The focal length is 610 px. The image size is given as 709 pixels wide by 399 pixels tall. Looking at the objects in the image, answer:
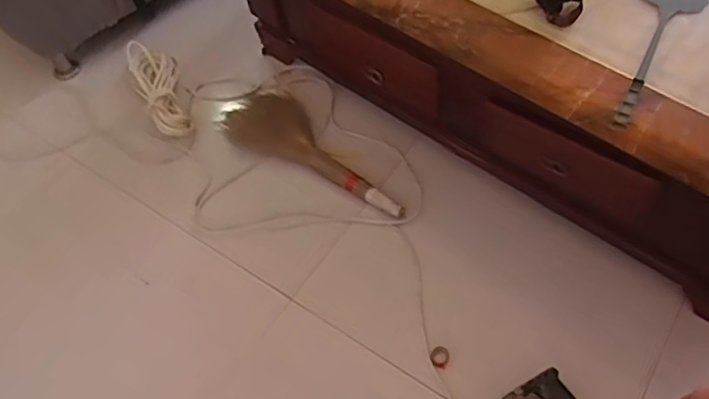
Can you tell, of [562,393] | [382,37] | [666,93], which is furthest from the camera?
[382,37]

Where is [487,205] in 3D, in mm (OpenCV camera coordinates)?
(352, 14, 1569)

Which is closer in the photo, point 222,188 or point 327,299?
point 327,299

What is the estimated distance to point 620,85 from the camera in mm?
1082

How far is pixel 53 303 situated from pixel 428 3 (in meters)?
1.197

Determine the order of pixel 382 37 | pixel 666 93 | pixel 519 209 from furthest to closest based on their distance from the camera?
1. pixel 519 209
2. pixel 382 37
3. pixel 666 93

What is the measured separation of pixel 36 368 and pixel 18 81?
88.1 cm

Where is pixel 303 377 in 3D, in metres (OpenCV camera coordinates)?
(-0.106, 0.394, 1.392)

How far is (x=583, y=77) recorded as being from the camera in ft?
3.650

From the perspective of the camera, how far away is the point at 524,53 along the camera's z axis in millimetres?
1158

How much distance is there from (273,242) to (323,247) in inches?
5.00

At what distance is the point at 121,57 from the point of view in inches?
75.40

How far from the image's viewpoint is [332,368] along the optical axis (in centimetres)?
138.4

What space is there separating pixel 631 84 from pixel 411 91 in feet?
1.771

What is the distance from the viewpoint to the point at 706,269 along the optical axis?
1.150 metres

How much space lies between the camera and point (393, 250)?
1.462m

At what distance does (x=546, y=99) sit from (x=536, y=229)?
20.17 inches

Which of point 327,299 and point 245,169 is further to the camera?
point 245,169

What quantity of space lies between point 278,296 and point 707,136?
98.3 centimetres

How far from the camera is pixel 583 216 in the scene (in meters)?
1.319

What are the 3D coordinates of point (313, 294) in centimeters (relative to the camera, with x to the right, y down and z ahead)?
(-9.1, 22.1, 146.4)

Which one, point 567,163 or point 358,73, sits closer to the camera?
point 567,163

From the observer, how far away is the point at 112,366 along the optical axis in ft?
4.771
